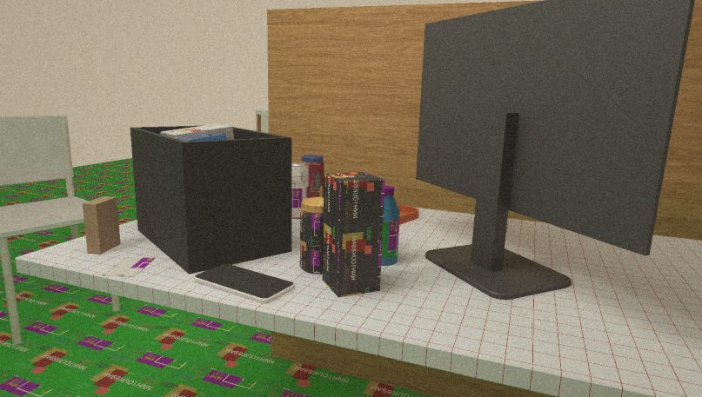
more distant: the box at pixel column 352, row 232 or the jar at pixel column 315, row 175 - The jar.
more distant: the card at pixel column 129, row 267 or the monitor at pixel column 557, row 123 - The card.
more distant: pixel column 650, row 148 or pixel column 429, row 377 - Pixel column 429, row 377.
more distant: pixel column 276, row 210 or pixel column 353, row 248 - Pixel column 276, row 210.
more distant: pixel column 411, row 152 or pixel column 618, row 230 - Pixel column 411, row 152.
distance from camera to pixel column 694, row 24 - 44.6 inches.
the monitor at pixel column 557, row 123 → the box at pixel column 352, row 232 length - 13.4 inches.
